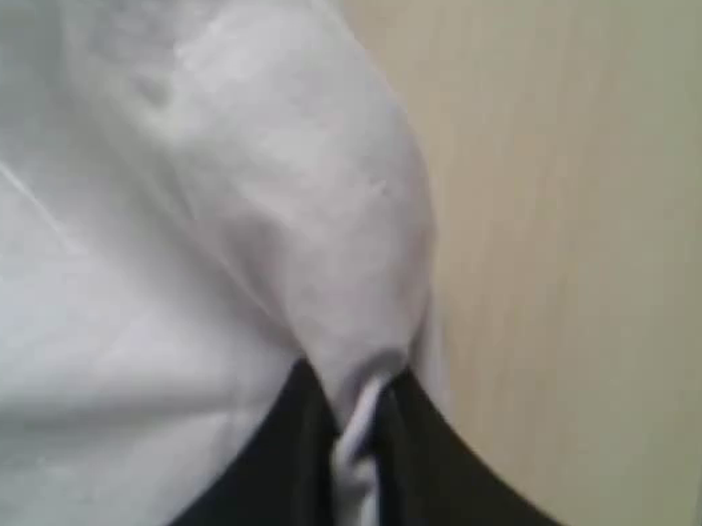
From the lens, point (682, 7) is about 4.7in away.
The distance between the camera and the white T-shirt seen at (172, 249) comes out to 5.1in.
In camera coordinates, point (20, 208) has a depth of 5.1in.
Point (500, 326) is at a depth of 5.3in.
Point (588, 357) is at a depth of 5.2in.
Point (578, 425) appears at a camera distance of 5.4in.
